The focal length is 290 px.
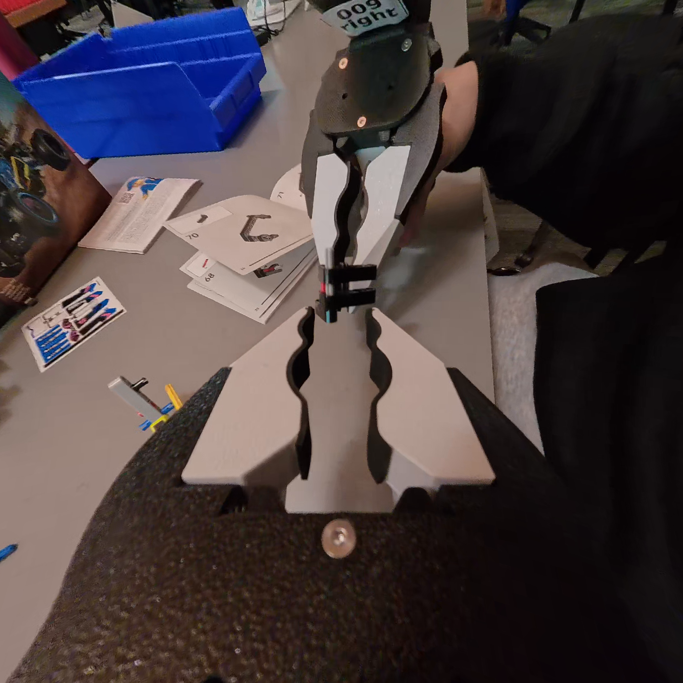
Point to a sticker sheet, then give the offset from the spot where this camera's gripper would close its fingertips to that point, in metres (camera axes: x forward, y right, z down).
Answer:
[74,321], offset (0.131, -0.265, -0.005)

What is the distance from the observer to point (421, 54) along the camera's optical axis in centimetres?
15.5

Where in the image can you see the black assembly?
(347, 288)

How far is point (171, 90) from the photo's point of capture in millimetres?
357

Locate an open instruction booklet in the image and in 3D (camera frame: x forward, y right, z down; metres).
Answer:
(244, 251), at (0.238, -0.081, -0.075)

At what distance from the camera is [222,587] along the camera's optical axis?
44mm

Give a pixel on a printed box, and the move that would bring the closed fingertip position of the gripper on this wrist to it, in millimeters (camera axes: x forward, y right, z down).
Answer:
(37, 221), offset (156, -328, -114)

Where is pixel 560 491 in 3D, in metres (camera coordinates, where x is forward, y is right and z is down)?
(0.061, 0.047, 0.032)

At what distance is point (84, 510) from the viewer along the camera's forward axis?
7.50 inches

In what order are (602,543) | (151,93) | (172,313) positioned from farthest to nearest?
1. (151,93)
2. (172,313)
3. (602,543)

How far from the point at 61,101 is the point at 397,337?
0.594 meters

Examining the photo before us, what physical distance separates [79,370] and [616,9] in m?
4.030

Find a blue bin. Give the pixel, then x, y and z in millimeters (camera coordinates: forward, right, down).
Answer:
(148, 92), at (365, -246, -317)

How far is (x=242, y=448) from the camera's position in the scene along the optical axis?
69 millimetres

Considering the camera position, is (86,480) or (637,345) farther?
(86,480)

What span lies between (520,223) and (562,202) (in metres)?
1.290

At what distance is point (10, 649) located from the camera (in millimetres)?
158

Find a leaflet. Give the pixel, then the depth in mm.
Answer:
(140,214), 354 mm

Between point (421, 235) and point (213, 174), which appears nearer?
point (421, 235)

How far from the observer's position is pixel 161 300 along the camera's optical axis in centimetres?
28.2

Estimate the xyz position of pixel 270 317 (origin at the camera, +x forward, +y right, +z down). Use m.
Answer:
(0.253, -0.063, -0.021)

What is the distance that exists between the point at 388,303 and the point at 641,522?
196 millimetres

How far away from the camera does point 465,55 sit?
19.0cm
